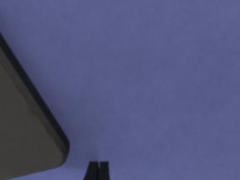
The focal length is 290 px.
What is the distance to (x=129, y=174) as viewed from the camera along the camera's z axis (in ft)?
0.429

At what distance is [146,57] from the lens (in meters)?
0.099

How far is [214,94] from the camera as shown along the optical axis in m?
0.106

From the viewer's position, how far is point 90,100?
10.9cm

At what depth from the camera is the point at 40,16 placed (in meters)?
0.092
